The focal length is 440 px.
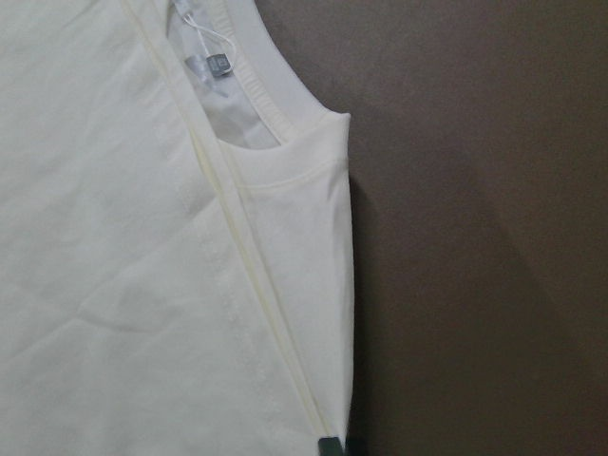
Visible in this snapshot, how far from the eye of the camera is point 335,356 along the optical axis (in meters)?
0.185

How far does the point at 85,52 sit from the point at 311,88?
0.145 meters

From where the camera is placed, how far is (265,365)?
0.676 feet

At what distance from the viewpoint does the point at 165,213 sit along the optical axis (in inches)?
9.80

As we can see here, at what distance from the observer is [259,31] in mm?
251

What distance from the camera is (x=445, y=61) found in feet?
0.772

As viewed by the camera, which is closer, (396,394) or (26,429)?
(396,394)

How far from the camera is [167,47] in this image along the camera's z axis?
26.2 cm

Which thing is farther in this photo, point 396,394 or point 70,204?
point 70,204

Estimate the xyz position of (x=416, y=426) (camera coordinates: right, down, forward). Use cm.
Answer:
(5.4, 9.7, 21.4)

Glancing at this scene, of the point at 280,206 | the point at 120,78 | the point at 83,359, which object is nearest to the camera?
the point at 280,206

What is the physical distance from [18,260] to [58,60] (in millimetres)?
127

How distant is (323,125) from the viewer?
0.230 m

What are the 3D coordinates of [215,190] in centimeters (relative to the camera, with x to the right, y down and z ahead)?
(-4.9, -2.0, 24.0)

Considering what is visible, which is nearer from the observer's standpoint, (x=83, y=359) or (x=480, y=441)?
(x=480, y=441)

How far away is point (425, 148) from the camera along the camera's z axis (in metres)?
0.230

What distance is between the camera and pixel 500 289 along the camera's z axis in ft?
0.706

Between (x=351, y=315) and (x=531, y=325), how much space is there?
90mm

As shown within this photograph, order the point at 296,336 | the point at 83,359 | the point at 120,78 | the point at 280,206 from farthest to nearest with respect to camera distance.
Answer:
1. the point at 120,78
2. the point at 83,359
3. the point at 280,206
4. the point at 296,336

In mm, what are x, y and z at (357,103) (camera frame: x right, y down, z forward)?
(29, -67, 239)

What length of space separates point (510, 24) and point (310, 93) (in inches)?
4.40

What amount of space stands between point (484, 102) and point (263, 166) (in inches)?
4.75

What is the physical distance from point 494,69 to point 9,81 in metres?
0.293
